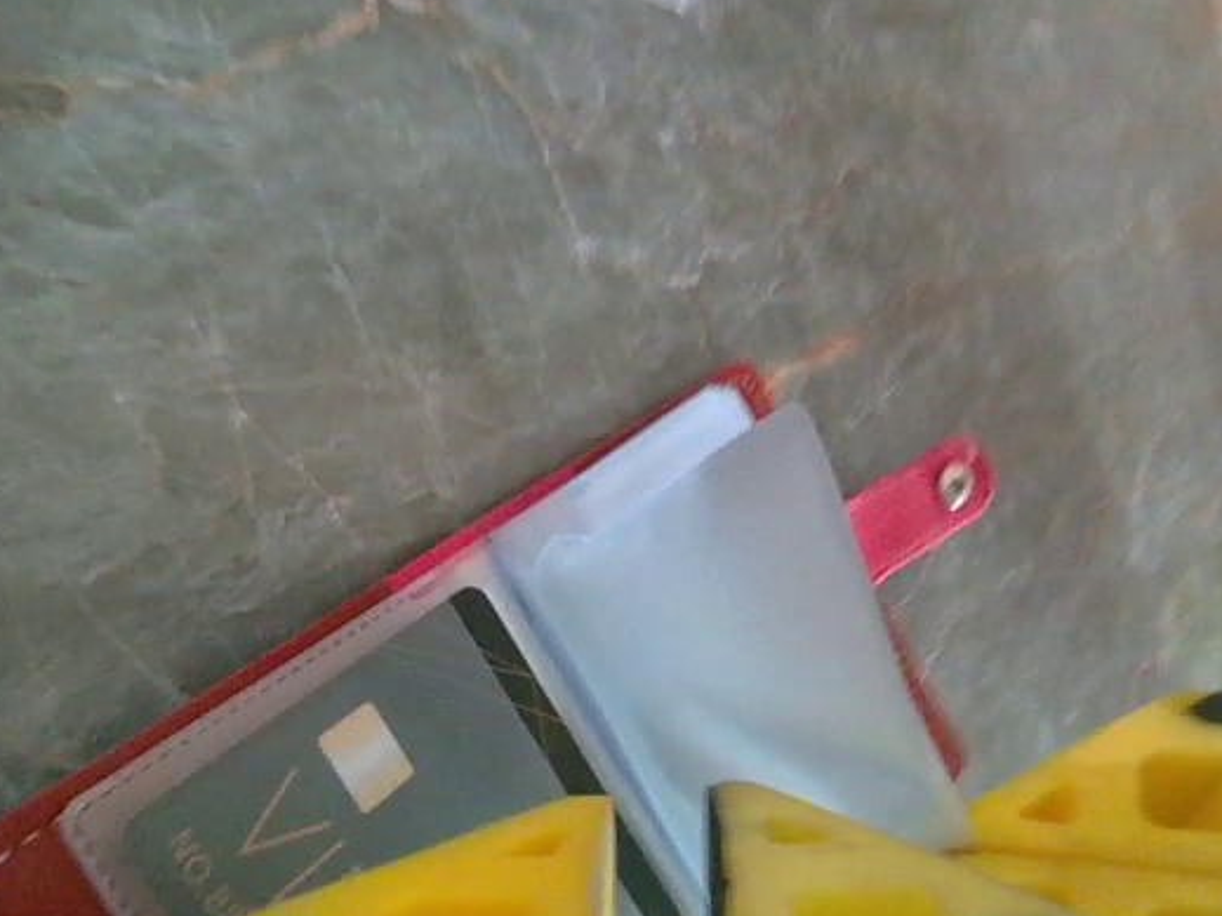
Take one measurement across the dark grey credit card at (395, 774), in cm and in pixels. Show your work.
Actual size ≈ 5.5 cm
Endpoints: (167, 913), (538, 688)
Size in pixels = √((538 − 167)² + (913 − 688)²) = 434 px
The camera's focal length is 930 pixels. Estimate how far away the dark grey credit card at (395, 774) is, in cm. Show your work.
Distance = focal length × actual size ÷ size in pixels = 930 × 5.5 ÷ 434 = 11.8 cm
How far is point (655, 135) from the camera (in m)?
0.192
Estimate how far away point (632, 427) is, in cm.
17.5
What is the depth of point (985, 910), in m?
0.066
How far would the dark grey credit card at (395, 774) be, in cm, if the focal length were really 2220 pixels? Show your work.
Distance = focal length × actual size ÷ size in pixels = 2220 × 5.5 ÷ 434 = 28.1 cm
